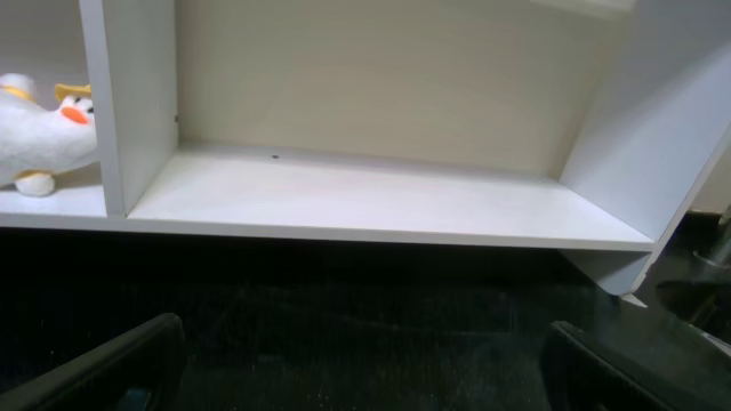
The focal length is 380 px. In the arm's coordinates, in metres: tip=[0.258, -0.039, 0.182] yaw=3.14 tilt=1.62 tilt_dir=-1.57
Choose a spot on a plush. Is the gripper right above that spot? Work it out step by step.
Plush: pixel (47, 137)
Going straight down, the gripper lands: below the image
Offset right in the image ≈ -0.247 m
Offset up in the image ≈ 0.203 m
Image right, in the arm's axes = (cos(yaw), sin(yaw)) = (cos(3.14), sin(3.14)) = (-1.000, 0.002)
Image up, in the arm's axes = (-sin(yaw), cos(yaw)) = (-0.002, -1.000)
Move = offset right * image right + offset up * image up = -0.247 * (-1.000, 0.002) + 0.203 * (-0.002, -1.000) = (0.247, -0.203) m
New position = tip + move = (0.258, -0.039) + (0.247, -0.203) = (0.505, -0.242) m
Length of the move = sqrt(0.247^2 + (-0.203)^2) = 0.320 m
Lined up (within 0.02 m)? 0.320 >= 0.02, so no
